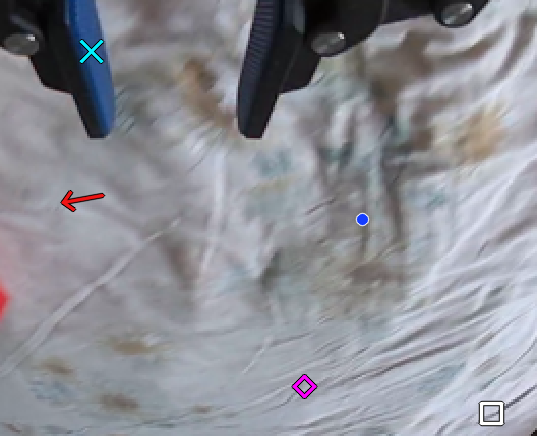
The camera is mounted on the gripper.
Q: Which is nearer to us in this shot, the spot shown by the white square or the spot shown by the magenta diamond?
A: The spot shown by the magenta diamond
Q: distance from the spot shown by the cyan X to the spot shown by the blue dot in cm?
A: 31.3 cm
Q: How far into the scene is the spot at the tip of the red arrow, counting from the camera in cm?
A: 33.1 cm
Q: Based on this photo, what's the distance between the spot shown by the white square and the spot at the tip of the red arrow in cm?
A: 89.3 cm
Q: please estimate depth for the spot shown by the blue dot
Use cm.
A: 37.1 cm
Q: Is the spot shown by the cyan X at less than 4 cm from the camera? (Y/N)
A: N
